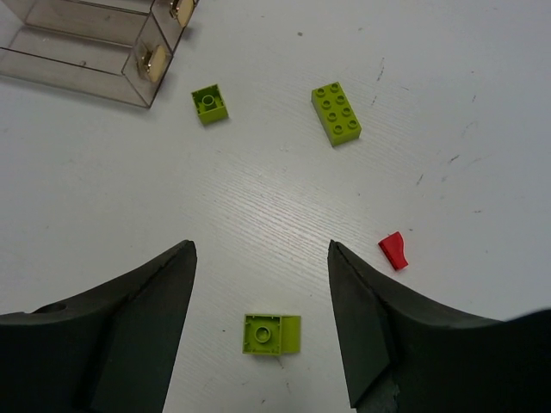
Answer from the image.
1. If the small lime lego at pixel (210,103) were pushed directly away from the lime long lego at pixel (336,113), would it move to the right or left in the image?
left
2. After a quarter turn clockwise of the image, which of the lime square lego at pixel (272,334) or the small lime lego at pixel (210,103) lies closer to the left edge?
the lime square lego
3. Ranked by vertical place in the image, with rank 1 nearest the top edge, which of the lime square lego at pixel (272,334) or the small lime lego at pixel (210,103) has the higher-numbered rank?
the lime square lego
